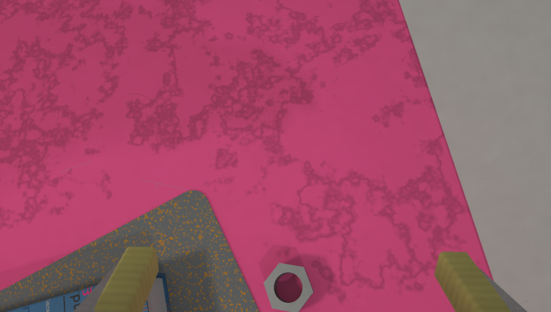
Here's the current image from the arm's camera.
For alignment with point (71, 135), the direction of travel is left.
Measured left/right from the fingertips, the nut sits 0.7 centimeters to the left.
Compared with the jaws, point (111, 150) is off to the left.
The lateral move that lines the hand up with point (186, 108) is 7.2 centimeters to the left.
